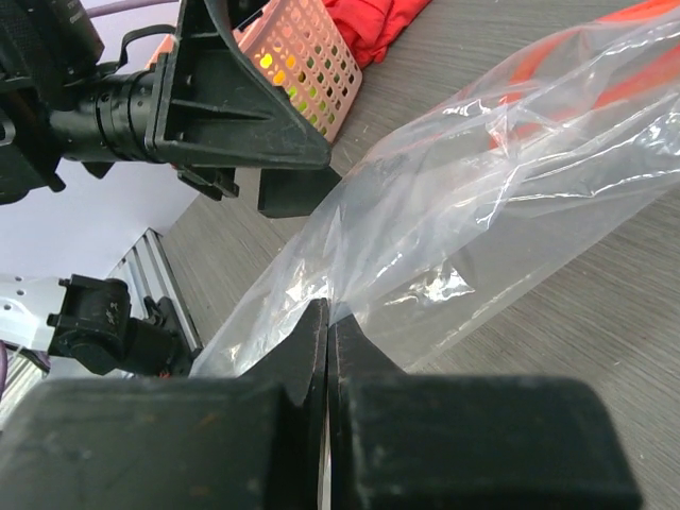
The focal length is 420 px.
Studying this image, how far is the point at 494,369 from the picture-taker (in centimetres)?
29.9

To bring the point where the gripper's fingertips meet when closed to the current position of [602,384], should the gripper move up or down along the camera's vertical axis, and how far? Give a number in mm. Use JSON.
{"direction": "down", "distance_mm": 60}

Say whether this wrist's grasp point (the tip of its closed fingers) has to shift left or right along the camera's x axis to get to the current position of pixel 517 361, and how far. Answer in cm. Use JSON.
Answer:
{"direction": "right", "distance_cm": 13.1}

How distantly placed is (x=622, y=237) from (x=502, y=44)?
0.274 m

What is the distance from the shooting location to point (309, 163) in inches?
7.74

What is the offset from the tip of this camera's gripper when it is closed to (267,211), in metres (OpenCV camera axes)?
(-0.047, -0.053, 0.156)

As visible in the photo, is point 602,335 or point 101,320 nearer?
point 602,335

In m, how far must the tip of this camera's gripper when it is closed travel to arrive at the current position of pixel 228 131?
0.110

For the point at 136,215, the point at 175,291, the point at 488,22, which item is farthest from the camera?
the point at 136,215

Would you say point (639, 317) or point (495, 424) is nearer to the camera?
point (495, 424)

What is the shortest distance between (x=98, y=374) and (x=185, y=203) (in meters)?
0.373

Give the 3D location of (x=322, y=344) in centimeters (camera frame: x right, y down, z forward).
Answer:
(-0.3, 2.1, 10.2)

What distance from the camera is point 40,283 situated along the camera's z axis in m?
0.419

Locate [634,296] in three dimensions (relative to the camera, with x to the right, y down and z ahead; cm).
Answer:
(19.6, 2.4, 26.9)

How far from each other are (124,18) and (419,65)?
419 millimetres

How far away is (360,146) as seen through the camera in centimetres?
51.2

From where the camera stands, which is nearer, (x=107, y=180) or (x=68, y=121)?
(x=68, y=121)

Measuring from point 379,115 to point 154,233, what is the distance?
0.470m

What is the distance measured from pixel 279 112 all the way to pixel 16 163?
18.4 cm

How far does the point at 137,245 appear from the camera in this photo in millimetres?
756

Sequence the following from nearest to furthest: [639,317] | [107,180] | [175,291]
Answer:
[639,317] → [175,291] → [107,180]

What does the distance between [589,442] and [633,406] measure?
0.903ft

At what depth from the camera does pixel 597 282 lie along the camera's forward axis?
11.27 inches

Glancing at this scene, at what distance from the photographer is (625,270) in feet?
0.918

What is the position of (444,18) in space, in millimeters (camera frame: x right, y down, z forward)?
(143, -313, 537)

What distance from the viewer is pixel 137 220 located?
0.741 m

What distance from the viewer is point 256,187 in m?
0.610
